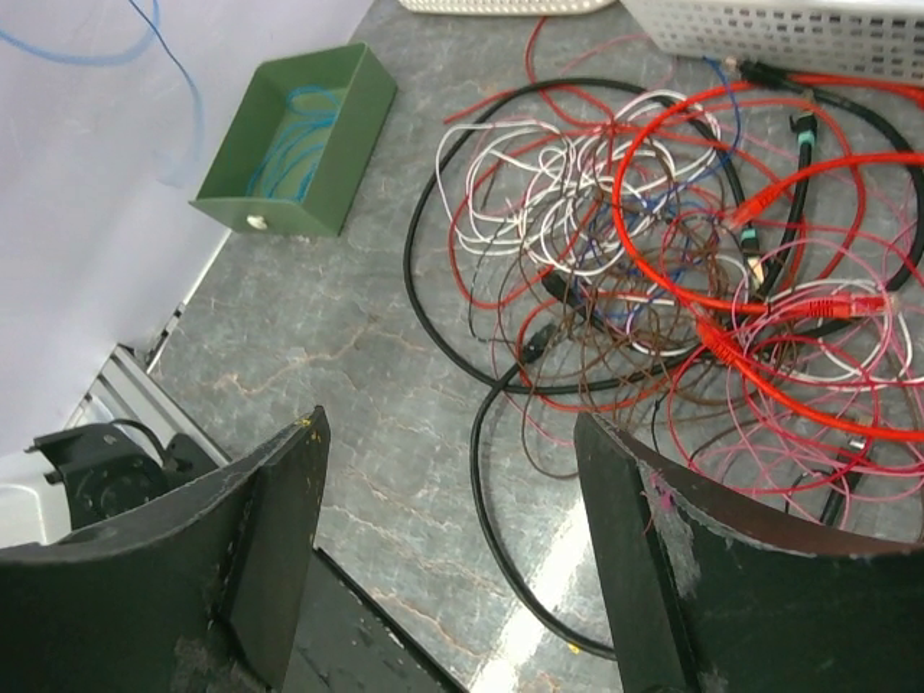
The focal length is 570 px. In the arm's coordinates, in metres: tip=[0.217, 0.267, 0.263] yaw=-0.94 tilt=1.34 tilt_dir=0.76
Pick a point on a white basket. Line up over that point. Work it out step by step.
White basket: pixel (871, 39)
Going straight down, the gripper lands at: (650, 530)
Offset right in the picture ~ 0.177 m
Offset up in the picture ~ 0.251 m
Picture right, in the arm's axes = (cos(yaw), sin(yaw)) = (cos(-0.94), sin(-0.94)) = (0.590, -0.808)
Picture up, in the arm's axes = (-sin(yaw), cos(yaw)) = (0.808, 0.590)
Move = offset right * picture right + offset up * picture up = 0.177 * (0.590, -0.808) + 0.251 * (0.808, 0.590) = (0.307, 0.005) m
Goal = tip + move = (0.217, 0.267) + (0.307, 0.005) = (0.524, 0.272) m
Distance to move = sqrt(0.307**2 + 0.005**2) = 0.307 m
Lined up before moving (within 0.02 m)? 0.307 >= 0.02, so no
